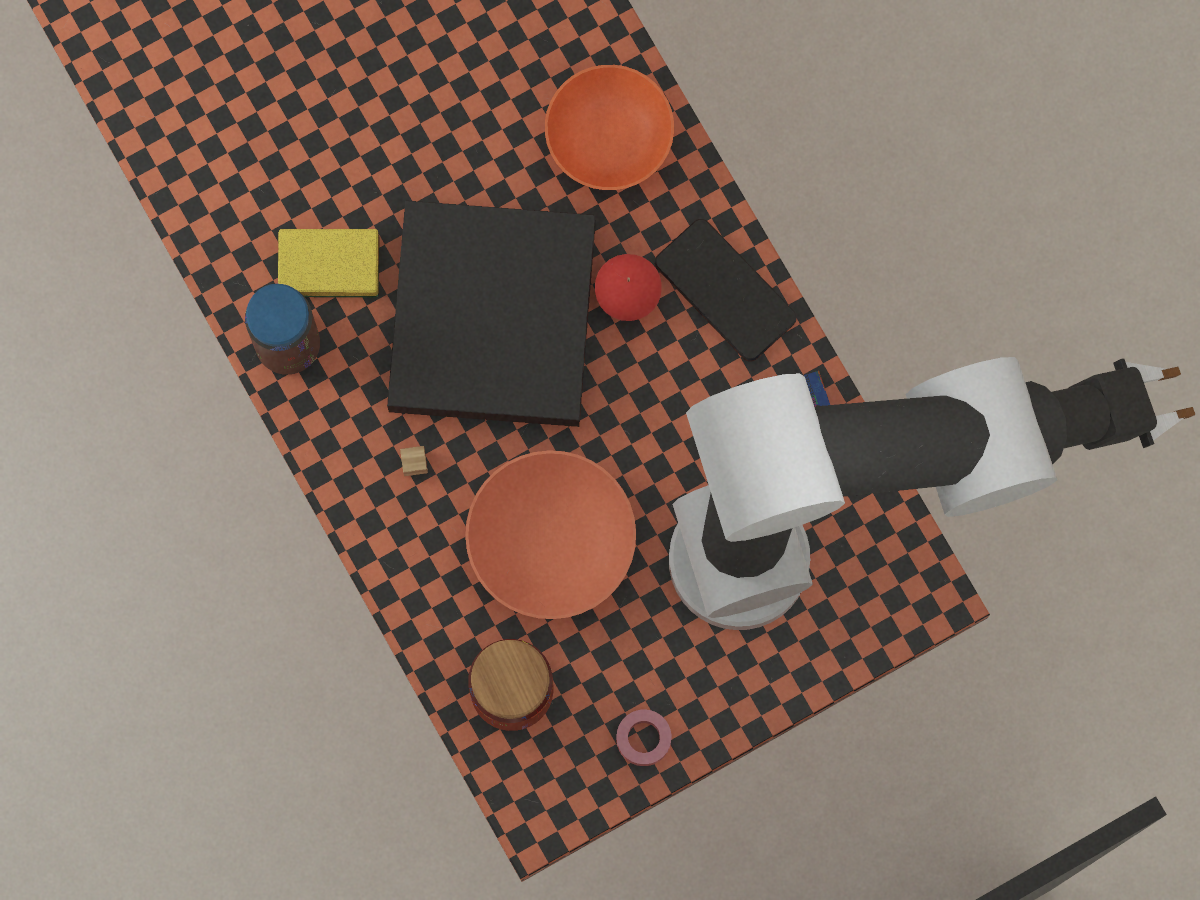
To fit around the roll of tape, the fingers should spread 5 cm.
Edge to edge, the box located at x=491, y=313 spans 19 cm.
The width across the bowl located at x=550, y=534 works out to 17 cm.
